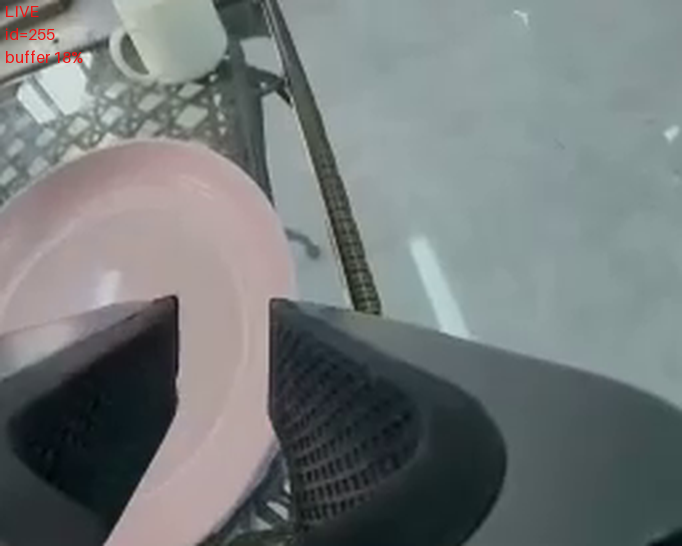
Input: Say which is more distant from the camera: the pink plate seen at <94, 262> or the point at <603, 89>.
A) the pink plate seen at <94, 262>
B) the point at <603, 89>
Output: B) the point at <603, 89>
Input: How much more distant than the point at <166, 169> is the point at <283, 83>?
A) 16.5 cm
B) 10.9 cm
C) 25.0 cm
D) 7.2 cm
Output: D) 7.2 cm
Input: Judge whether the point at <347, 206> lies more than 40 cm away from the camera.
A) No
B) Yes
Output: A) No
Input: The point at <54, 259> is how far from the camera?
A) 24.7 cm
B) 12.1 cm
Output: A) 24.7 cm
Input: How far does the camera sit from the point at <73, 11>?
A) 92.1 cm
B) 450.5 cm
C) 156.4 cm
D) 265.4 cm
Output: C) 156.4 cm
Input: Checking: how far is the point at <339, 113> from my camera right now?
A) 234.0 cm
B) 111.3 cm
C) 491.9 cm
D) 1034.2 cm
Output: B) 111.3 cm
